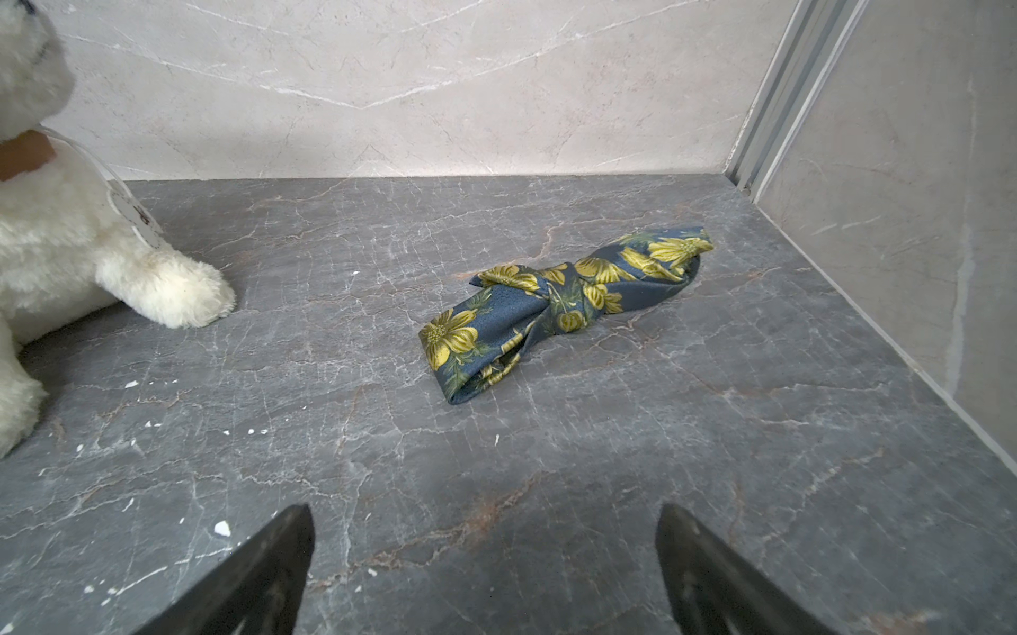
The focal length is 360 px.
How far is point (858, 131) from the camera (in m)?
0.32
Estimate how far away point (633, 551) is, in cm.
15.5
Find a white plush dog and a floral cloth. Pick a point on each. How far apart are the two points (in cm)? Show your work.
White plush dog: at (67, 236), depth ≈ 19.1 cm
Floral cloth: at (561, 297), depth ≈ 21.2 cm
Gap in the image plane ≈ 27.2 cm
Depth gap = 21.2 - 19.1 = 2.1 cm
Total distance = √(gap in the image plane² + depth gap²) = √(27.2² + 2.1²) = 27.3 cm
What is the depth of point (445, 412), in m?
0.20
